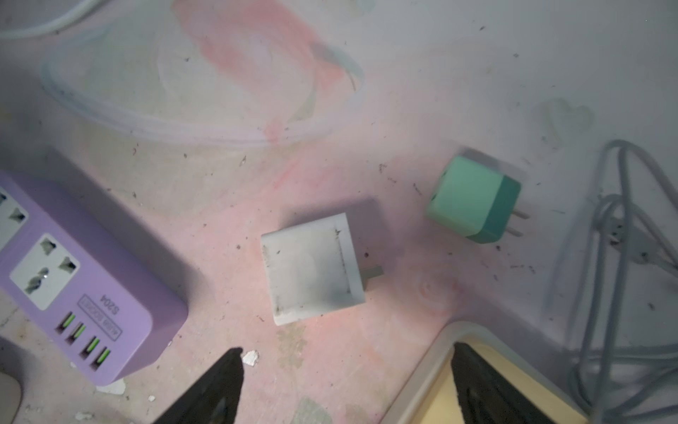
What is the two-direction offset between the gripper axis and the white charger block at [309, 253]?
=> Left: 0.022 m, then up: 0.002 m
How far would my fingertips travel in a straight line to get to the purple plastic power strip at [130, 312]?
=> About 0.143 m
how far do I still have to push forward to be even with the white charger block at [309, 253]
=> About 0.064 m
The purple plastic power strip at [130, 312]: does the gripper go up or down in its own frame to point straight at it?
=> Down
